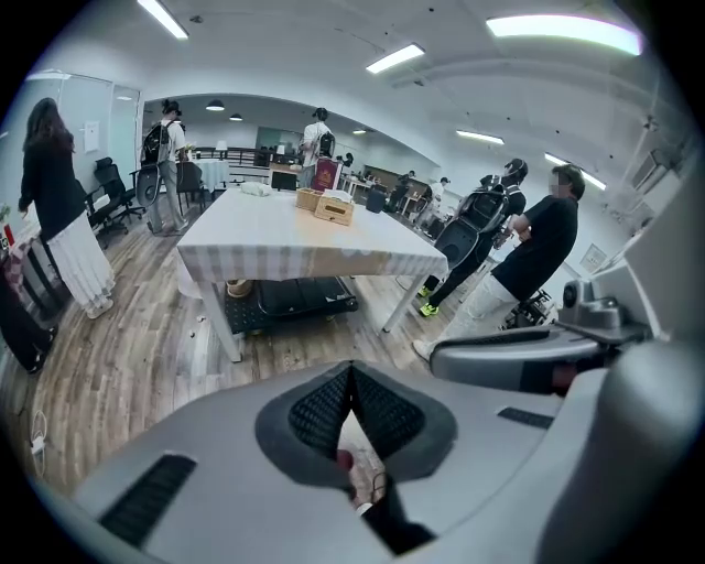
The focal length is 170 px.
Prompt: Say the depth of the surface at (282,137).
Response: about 129.5 inches

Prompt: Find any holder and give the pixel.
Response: (334,209)

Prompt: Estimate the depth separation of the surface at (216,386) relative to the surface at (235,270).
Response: about 7.7 inches

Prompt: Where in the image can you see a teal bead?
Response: not in this picture

